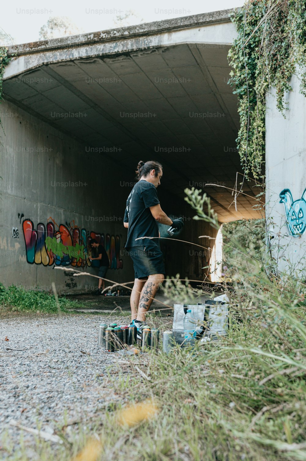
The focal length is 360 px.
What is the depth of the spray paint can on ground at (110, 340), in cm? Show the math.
Endpoints: (109, 326), (109, 351)
True size: about 21.0 cm
Size in pixels = 351 - 326 = 25 px
Depth = focal length * true size / size in pixels = 360 * 21.0 / 25 = 302.4 cm
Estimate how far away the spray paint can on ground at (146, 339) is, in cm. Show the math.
Endpoints: (146, 325), (144, 349)
True size: about 19.3 cm
Size in pixels = sqrt((146 - 144)^2 + (349 - 325)^2) = 24 px
Depth = focal length * true size / size in pixels = 360 * 19.3 / 24 = 289.5 cm
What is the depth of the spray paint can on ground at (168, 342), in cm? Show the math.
Endpoints: (168, 330), (167, 353)
True size: about 17.6 cm
Size in pixels = sqrt((168 - 167)^2 + (353 - 330)^2) = 23 px
Depth = focal length * true size / size in pixels = 360 * 17.6 / 23 = 275.5 cm
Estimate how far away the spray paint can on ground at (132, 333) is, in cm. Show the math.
Endpoints: (132, 324), (132, 345)
True size: about 17.4 cm
Size in pixels = 345 - 324 = 21 px
Depth = focal length * true size / size in pixels = 360 * 17.4 / 21 = 298.3 cm
